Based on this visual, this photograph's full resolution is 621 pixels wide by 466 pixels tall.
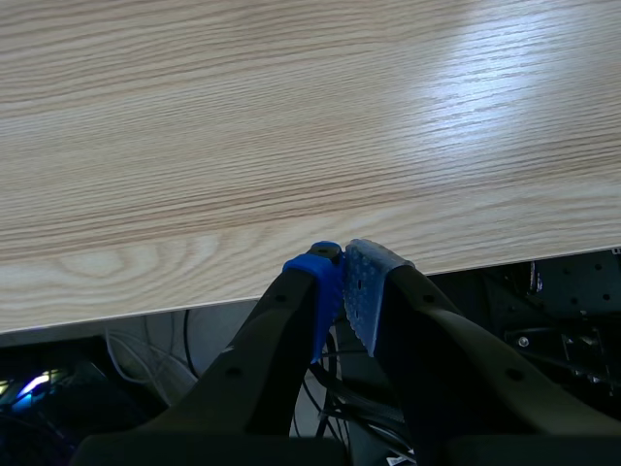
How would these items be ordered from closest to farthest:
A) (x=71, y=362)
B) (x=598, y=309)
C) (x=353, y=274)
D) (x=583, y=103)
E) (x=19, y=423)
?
(x=353, y=274)
(x=583, y=103)
(x=598, y=309)
(x=19, y=423)
(x=71, y=362)

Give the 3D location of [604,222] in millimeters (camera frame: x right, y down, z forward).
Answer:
(133, -8, 172)

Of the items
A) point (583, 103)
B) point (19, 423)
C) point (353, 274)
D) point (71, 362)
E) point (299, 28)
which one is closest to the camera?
point (353, 274)

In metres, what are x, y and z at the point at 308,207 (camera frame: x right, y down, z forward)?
(-0.003, -0.016, 0.189)

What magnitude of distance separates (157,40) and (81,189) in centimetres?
9.5

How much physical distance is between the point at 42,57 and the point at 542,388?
0.286 m

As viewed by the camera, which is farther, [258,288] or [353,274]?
[258,288]

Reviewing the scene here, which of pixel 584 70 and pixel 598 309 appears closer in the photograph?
pixel 584 70

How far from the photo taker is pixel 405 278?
99 mm

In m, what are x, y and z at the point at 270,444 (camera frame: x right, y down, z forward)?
(-0.005, 0.024, 0.044)

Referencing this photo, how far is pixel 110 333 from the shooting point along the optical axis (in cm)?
92.2

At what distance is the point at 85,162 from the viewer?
0.679ft

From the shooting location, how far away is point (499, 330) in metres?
0.371

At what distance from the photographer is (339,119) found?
195 mm

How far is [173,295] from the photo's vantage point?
0.189 metres

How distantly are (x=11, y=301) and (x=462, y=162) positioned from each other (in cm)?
24.2

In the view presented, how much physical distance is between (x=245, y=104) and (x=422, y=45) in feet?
0.320

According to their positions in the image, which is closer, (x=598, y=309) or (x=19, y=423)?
(x=598, y=309)

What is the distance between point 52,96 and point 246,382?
23.1cm

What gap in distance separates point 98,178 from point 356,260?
6.29 inches

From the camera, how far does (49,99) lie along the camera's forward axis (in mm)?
216

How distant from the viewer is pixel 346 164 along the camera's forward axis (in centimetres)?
19.1

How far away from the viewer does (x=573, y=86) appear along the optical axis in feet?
0.604
